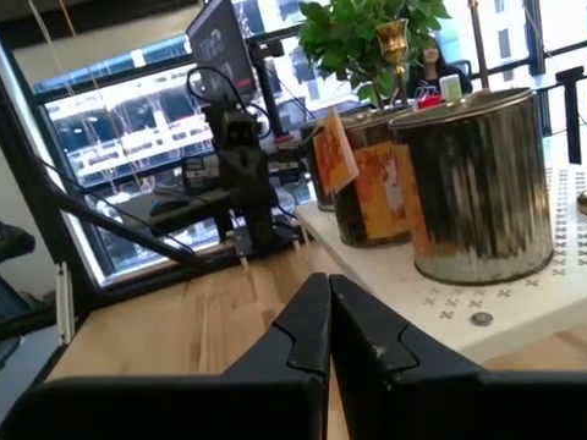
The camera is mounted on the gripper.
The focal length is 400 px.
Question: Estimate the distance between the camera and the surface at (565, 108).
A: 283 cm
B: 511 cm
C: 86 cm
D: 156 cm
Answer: A: 283 cm

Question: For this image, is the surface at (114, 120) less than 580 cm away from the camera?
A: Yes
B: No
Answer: A: Yes

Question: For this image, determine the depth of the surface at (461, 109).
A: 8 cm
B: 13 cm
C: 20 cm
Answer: C: 20 cm

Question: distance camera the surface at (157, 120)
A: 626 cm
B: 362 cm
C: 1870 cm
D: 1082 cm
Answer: B: 362 cm

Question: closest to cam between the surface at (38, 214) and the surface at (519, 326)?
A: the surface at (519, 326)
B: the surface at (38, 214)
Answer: A: the surface at (519, 326)

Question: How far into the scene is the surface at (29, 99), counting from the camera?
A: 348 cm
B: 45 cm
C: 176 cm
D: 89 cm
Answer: A: 348 cm

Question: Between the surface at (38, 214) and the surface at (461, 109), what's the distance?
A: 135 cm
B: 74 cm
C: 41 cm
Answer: B: 74 cm

